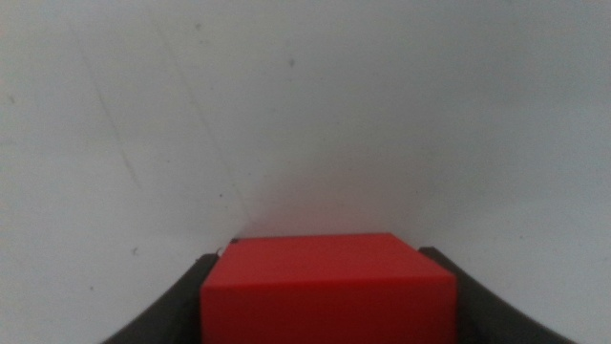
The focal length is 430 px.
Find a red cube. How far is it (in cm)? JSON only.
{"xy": [321, 290], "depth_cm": 8.8}
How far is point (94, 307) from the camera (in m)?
0.129
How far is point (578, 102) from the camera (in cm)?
13.7
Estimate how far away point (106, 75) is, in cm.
12.7
